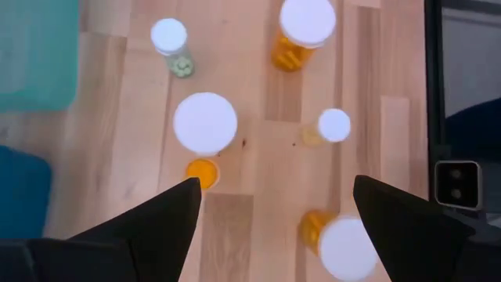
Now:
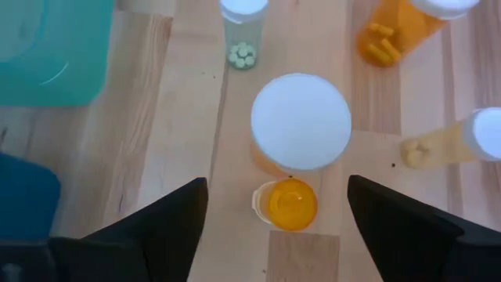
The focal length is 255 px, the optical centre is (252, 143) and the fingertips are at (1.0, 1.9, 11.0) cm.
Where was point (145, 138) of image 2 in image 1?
[112, 132]
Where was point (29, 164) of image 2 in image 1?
[25, 155]
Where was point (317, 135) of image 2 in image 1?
[215, 132]
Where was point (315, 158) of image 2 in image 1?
[213, 147]
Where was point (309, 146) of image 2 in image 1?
[210, 139]
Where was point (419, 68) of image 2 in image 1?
[318, 71]
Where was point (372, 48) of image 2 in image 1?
[280, 58]
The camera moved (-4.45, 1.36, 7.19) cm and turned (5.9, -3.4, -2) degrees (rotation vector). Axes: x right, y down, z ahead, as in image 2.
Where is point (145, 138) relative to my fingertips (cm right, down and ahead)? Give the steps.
Match in image 1: (112, 132)
Lens distortion: small
Without the rotation = (112, 132) rotated by (-5.9, 3.4, 2) degrees = (131, 154)
Parallax in y = 154 - 138 = 16 px
Pixels from centre = 154 - 143 = 11 px
Depth = (focal length * move down - pixels from centre * move ahead) / parallax = (255 * 1.36 - 11 * 7.19) / 16 = (346.8 - 79.09) / 16 = 267.71 / 16 = 16.7 cm
Right of the camera = (x - centre x) * depth / focal length = (145 - 252) * 16.7 / 255 = -7.0 cm
Down from the camera = (y - centre y) * depth / focal length = (138 - 143) * 16.7 / 255 = -0.3 cm
Offset = (right, down, depth) - fingertips = (-7.0, -0.3, 16.7) - (1.0, 1.9, 11.0) = (-8.0, -2.2, 5.7) cm
Between the fingers? no
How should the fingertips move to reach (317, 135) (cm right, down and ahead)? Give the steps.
Match in image 1: (215, 132)
Lens distortion: small
Without the rotation = (215, 132) rotated by (-5.9, 3.4, 2) degrees = (230, 157)
Parallax in x = 230 - 317 = -87 px
Pixels from centre = 230 - 252 = -22 px
Depth = (focal length * move right - pixels from centre * move ahead) / parallax = (255 * (-4.45) - (-22) * 7.19) / (-87) = (-1134.75 - (-158.18)) / (-87) = -976.57 / (-87) = 11.2 cm
Right of the camera = (x - centre x) * depth / focal length = (317 - 252) * 11.2 / 255 = 2.9 cm
Down from the camera = (y - centre y) * depth / focal length = (135 - 143) * 11.2 / 255 = -0.4 cm
Offset = (right, down, depth) - fingertips = (2.9, -0.4, 11.2) - (1.0, 1.9, 11.0) = (1.9, -2.3, 0.2) cm
Between the fingers? no
